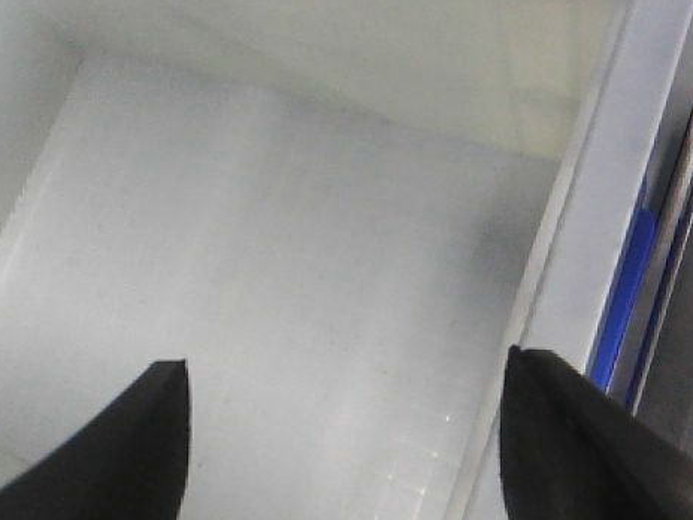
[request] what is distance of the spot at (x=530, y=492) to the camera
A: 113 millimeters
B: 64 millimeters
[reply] A
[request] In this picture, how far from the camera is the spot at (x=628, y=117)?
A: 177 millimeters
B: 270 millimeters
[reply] A
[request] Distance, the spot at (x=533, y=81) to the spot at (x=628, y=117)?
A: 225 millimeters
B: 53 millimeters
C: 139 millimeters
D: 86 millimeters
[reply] C
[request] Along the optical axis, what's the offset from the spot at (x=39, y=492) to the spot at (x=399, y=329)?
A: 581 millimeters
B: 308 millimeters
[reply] B
